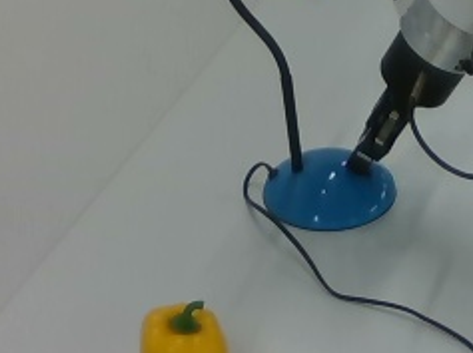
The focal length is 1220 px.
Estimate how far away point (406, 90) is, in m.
1.13
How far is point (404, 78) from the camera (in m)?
1.13
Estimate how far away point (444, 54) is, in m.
1.09
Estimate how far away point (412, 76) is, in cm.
112.4
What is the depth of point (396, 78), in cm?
113.4
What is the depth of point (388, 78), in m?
1.14
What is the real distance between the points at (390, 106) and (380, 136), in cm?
3.0
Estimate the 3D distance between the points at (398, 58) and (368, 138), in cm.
8.1
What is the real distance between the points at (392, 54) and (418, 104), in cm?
5.3
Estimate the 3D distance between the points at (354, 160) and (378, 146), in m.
0.08
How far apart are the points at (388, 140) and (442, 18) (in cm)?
13.9
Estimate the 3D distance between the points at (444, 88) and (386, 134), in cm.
7.0
